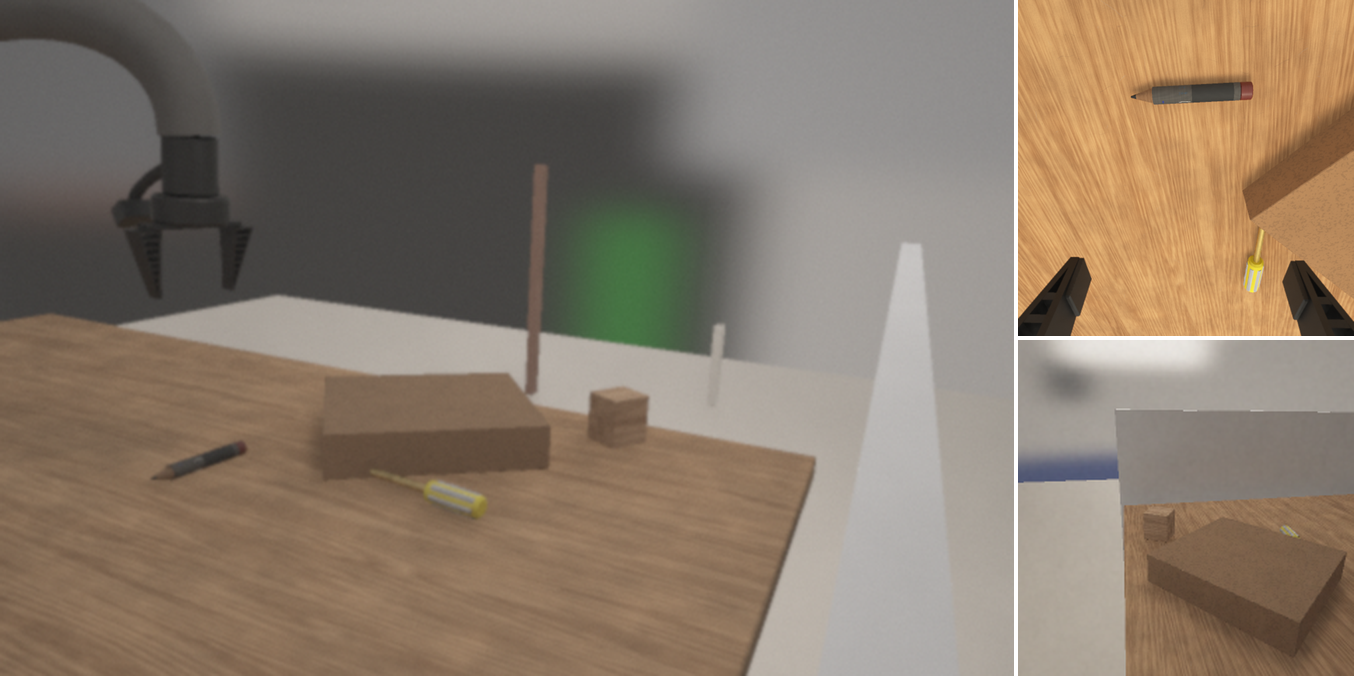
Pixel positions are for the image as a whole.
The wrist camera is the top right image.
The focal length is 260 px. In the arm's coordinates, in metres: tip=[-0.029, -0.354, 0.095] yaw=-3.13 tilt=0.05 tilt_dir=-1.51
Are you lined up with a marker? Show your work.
Marker: pixel (1197, 93)
Going straight down, the gripper lands at: (1189, 103)
Error right in the picture ≈ 0.008 m
Error up in the picture ≈ 0.011 m
Picture right, in the arm's axes = (cos(yaw), sin(yaw)) = (cos(-3.13), sin(-3.13)) = (-1.000, -0.012)
Picture up, in the arm's axes = (-sin(yaw), cos(yaw)) = (0.012, -1.000)
Move = error right · picture right + error up · picture up = 0.008 · (-1.000, -0.012) + 0.011 · (0.012, -1.000) = (-0.008, -0.011) m
Goal = tip + move = (-0.029, -0.354) + (-0.008, -0.011) = (-0.037, -0.365) m
Distance to move = √((-0.008)² + (-0.011)²) = 0.014 m
Lined up (within 0.02 m)? 0.014 < 0.02, so yes
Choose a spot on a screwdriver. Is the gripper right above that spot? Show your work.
Screwdriver: pixel (1255, 265)
Going straight down, the gripper lands at: (1189, 103)
Error right in the picture ≈ 0.101 m
Error up in the picture ≈ -0.247 m
Picture right, in the arm's axes = (cos(yaw), sin(yaw)) = (cos(-3.13), sin(-3.13)) = (-1.000, -0.012)
Picture up, in the arm's axes = (-sin(yaw), cos(yaw)) = (0.012, -1.000)
Move = error right · picture right + error up · picture up = 0.101 · (-1.000, -0.012) + (-0.247) · (0.012, -1.000) = (-0.104, 0.246) m
Goal = tip + move = (-0.029, -0.354) + (-0.104, 0.246) = (-0.133, -0.108) m
Distance to move = √((-0.104)² + 0.246²) = 0.267 m
Lined up (within 0.02 m)? 0.267 ≥ 0.02, so no
